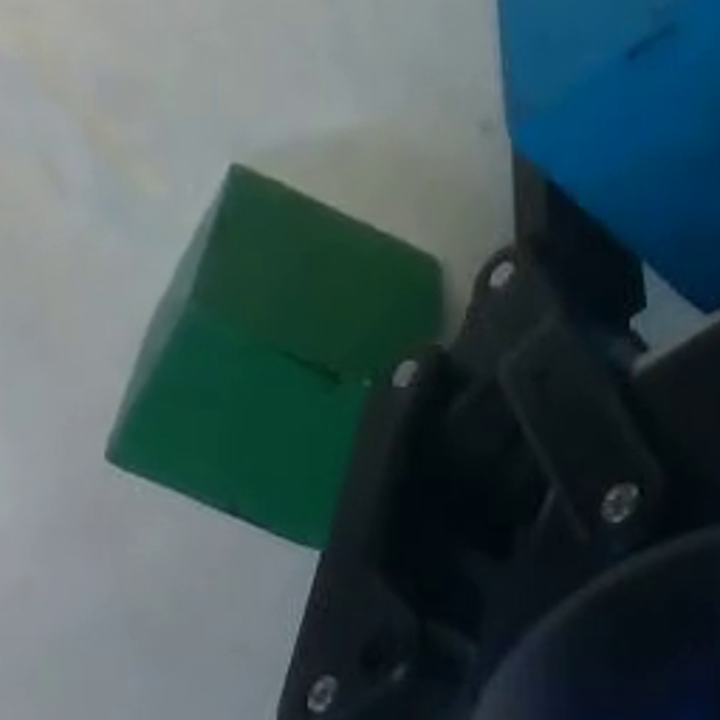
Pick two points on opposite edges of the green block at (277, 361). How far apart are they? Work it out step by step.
Actual size ≈ 6.7 cm
Opposite edges: (209, 504), (347, 216)
Apparent size = √((347 − 209)² + (504 − 216)²) = 319 px
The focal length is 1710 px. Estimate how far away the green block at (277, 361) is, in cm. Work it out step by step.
Depth = focal length × actual size ÷ apparent size = 1710 × 6.7 ÷ 319 = 35.9 cm
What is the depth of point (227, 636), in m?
0.454
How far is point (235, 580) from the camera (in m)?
0.440
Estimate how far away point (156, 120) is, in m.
0.358
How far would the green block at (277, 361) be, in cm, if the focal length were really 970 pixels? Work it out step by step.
Depth = focal length × actual size ÷ apparent size = 970 × 6.7 ÷ 319 = 20.4 cm
